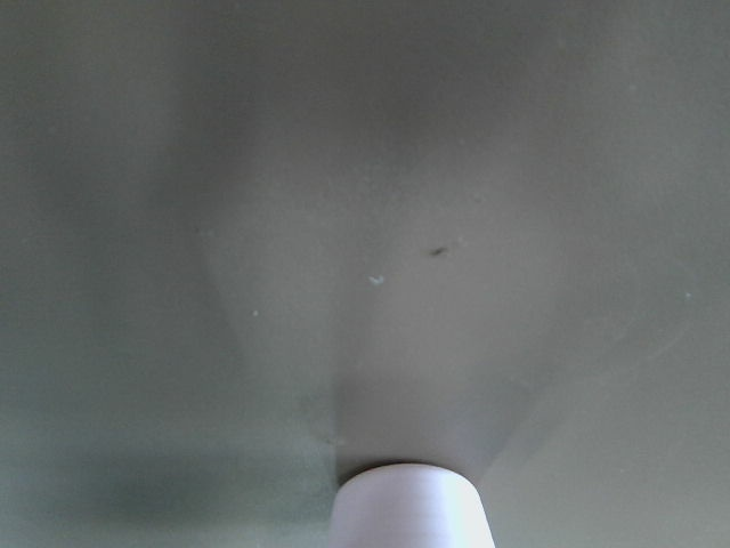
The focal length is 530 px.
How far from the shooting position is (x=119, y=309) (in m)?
0.138

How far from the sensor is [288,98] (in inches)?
3.87

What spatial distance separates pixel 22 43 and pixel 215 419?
0.123 metres

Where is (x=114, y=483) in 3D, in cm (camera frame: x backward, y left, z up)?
(-20.8, 10.0, -8.4)

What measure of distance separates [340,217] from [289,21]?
4.2 centimetres

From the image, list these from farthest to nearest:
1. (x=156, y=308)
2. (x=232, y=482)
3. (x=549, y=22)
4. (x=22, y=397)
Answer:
1. (x=232, y=482)
2. (x=22, y=397)
3. (x=156, y=308)
4. (x=549, y=22)

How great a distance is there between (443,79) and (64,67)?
0.223 feet

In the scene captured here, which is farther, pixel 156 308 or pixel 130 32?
pixel 156 308

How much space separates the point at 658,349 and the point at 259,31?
0.135 m

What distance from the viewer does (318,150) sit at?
0.347 feet

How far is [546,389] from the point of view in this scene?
16.5 cm

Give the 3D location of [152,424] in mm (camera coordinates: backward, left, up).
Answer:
(-177, 72, -51)

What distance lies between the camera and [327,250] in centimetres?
12.4

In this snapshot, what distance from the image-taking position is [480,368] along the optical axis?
0.157 metres

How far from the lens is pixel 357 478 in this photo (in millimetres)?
201

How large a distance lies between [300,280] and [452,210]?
0.041 m

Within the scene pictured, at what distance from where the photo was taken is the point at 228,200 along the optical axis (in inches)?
4.50

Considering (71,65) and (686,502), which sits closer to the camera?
(71,65)

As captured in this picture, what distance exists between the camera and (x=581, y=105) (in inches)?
3.92

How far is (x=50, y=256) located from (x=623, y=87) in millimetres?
129

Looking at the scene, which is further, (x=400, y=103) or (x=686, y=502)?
(x=686, y=502)

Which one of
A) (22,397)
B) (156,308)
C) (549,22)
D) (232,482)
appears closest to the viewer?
(549,22)

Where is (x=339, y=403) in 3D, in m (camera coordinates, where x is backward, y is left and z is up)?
(-0.170, 0.009, -0.042)
